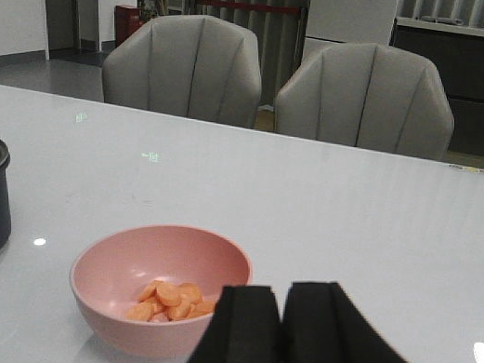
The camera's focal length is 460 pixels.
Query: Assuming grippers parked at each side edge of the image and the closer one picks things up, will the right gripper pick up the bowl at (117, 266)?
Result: No
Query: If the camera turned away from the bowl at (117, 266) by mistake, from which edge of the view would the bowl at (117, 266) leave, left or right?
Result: Left
